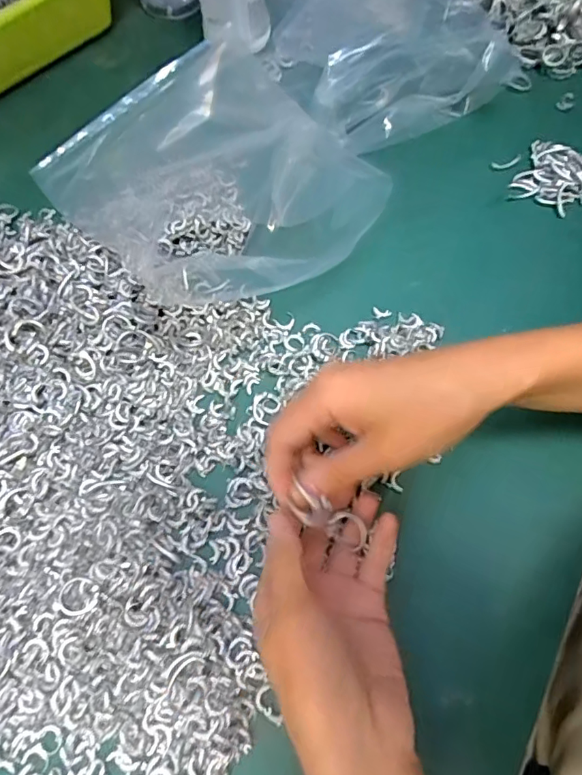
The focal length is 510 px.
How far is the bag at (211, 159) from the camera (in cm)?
39.4
